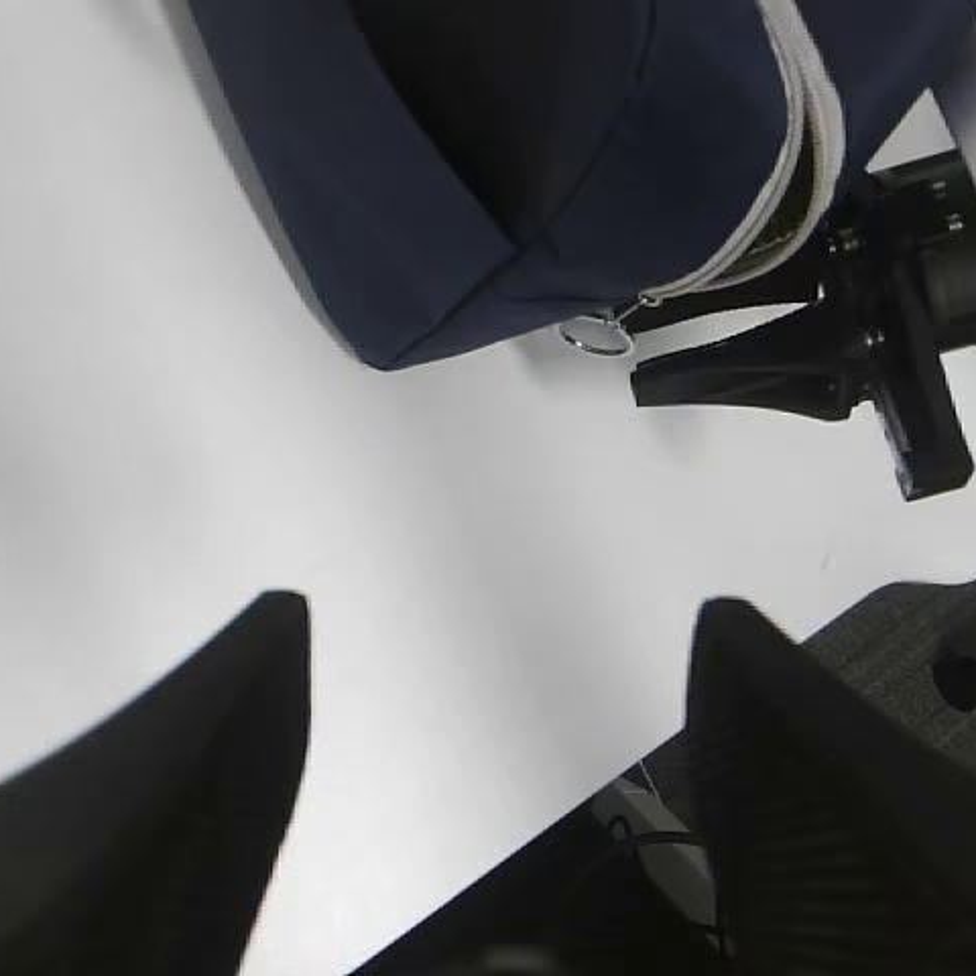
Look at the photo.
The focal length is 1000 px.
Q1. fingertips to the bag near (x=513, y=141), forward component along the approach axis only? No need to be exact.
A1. ~15 cm

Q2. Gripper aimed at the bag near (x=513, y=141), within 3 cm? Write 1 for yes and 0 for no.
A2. 0

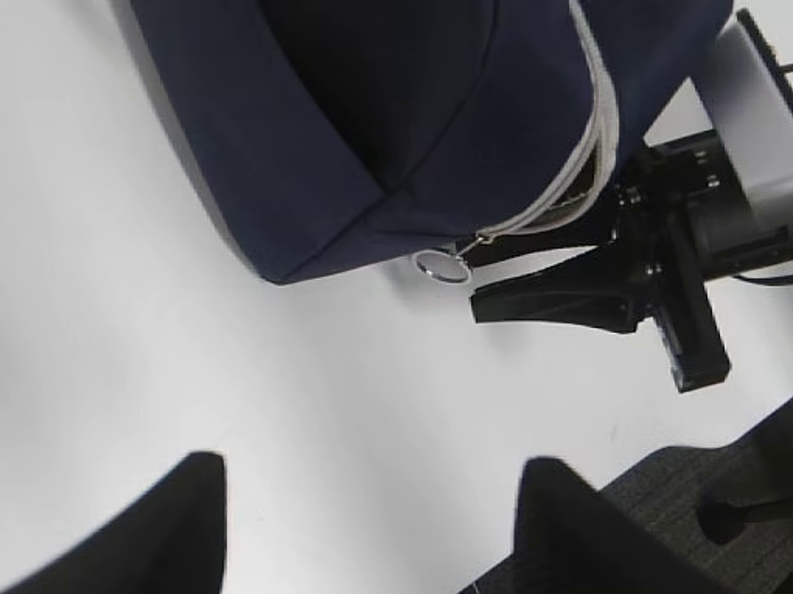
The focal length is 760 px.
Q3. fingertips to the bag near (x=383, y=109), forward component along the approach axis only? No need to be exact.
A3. ~15 cm

